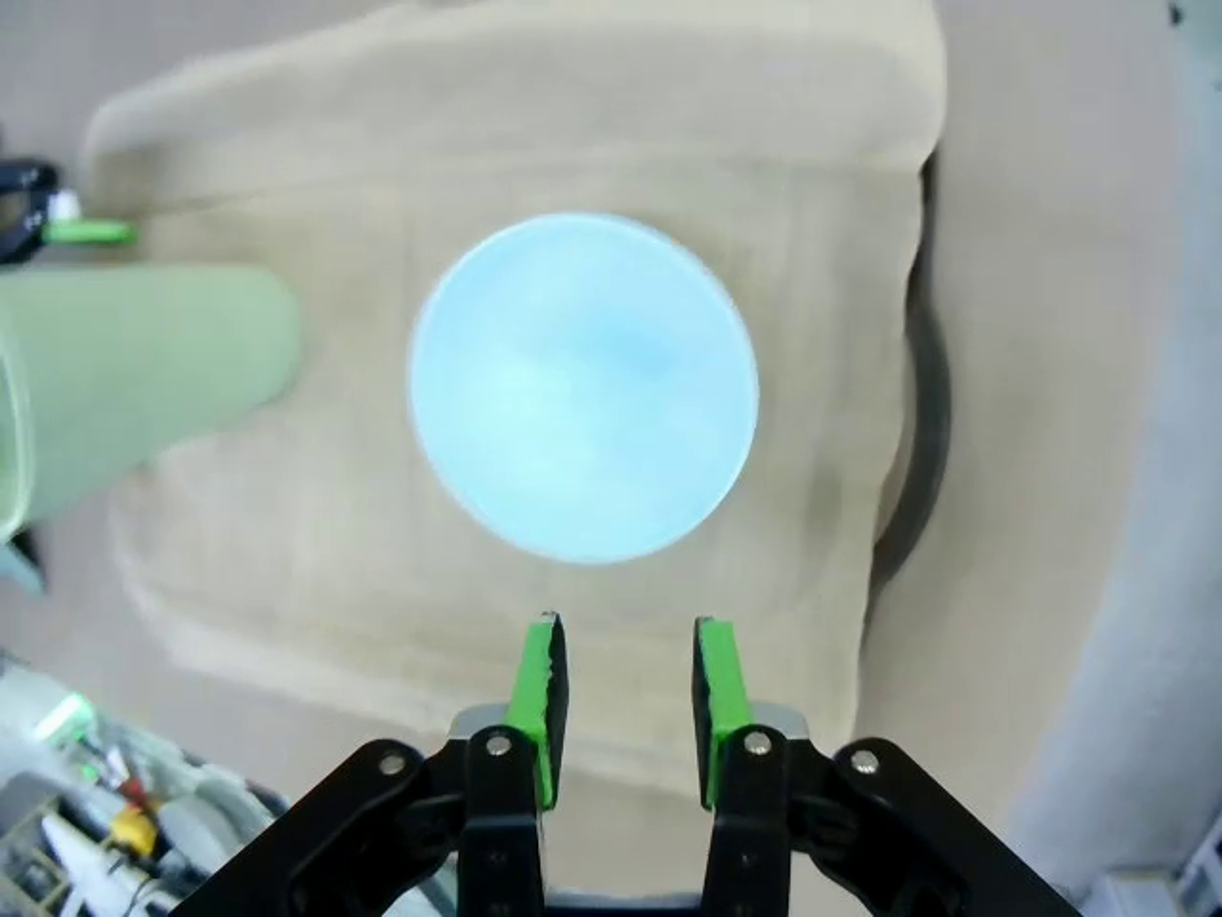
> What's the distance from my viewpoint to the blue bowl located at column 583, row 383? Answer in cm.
21.8 cm
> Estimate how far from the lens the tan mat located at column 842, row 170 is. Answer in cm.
22.0 cm
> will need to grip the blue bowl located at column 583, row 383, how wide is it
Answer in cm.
11.5 cm
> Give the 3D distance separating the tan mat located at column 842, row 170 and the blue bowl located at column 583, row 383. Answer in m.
0.119 m
